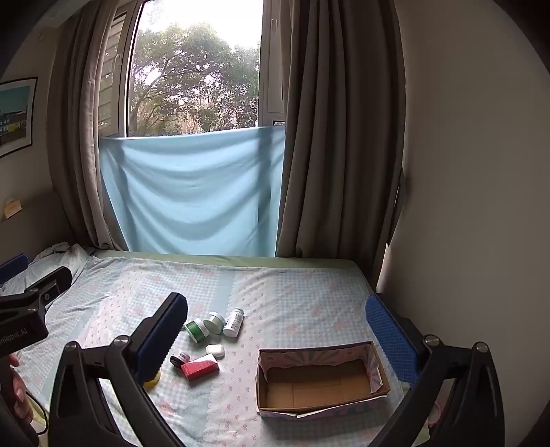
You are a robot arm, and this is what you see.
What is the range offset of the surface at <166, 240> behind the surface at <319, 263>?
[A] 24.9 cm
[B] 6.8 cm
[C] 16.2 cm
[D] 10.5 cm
[A] 24.9 cm

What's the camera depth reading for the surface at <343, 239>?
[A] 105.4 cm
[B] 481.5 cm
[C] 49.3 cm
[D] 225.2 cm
[A] 105.4 cm

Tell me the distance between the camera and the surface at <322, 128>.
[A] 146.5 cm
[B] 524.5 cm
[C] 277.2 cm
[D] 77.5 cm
[D] 77.5 cm

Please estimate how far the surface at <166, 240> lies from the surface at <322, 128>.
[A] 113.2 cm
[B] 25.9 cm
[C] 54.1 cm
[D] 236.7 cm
[A] 113.2 cm

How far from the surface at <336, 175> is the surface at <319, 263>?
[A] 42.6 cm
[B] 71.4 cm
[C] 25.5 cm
[A] 42.6 cm

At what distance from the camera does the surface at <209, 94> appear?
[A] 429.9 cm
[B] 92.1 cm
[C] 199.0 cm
[B] 92.1 cm

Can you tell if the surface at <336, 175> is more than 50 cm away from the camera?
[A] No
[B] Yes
[B] Yes

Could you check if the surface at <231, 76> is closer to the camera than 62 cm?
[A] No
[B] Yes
[A] No

